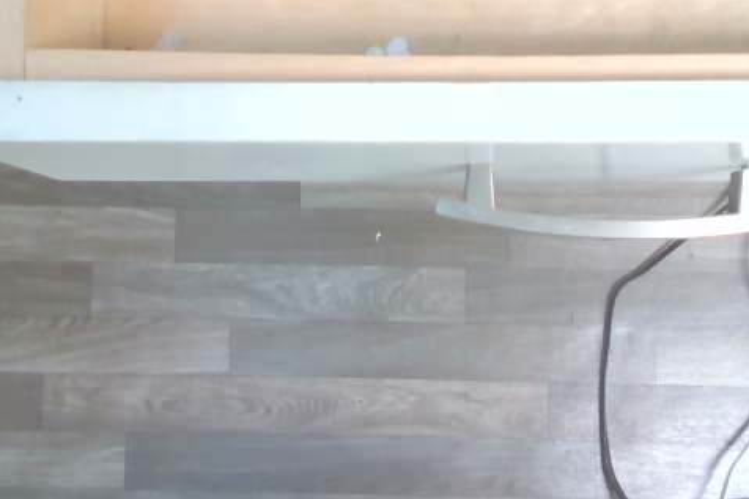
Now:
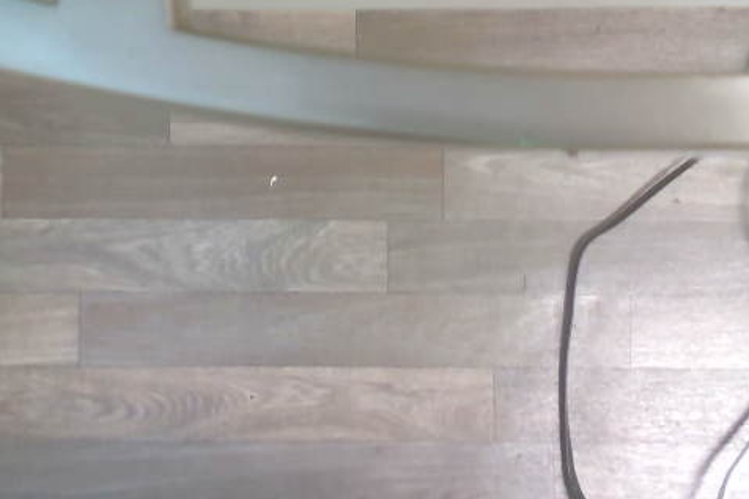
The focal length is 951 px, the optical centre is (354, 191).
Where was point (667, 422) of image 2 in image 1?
[684, 427]
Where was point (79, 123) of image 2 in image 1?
[232, 191]
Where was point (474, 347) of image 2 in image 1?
[532, 366]
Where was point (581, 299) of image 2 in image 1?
[616, 330]
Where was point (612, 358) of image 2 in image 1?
[641, 376]
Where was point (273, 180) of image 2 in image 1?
[377, 235]
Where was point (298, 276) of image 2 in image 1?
[396, 309]
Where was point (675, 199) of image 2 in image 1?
[690, 253]
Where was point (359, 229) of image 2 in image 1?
[443, 273]
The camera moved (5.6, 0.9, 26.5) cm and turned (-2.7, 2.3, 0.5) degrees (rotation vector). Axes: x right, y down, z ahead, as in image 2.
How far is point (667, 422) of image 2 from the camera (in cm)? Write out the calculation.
In image 1: (684, 427)
Lens distortion: small
Corrected for the turn = (684, 427) rotated by (2.7, -2.3, -0.5) degrees = (640, 375)
Parallax in y = 375 − 422 = -47 px
Pixels from centre = 375 − 191 = 184 px
Depth = (focal length × move down − pixels from centre × move ahead) ÷ parallax = (951 × 0.9 − 184 × 26.5) ÷ (-47) = (855.9 − 4876) ÷ (-47) = -4020.1 ÷ (-47) = 85.5 cm
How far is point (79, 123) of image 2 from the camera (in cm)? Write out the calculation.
In image 1: (232, 191)
Lens distortion: small
Corrected for the turn = (232, 191) rotated by (2.7, -2.3, -0.5) degrees = (193, 147)
Parallax in x = 193 − 79 = 114 px
Pixels from centre = 193 − 354 = -161 px
Depth = (focal length × move right − pixels from centre × move ahead) ÷ parallax = (951 × 5.6 − (-161) × 26.5) ÷ 114 = (5325.6 − (-4266.5)) ÷ 114 = 9592.1 ÷ 114 = 84.1 cm
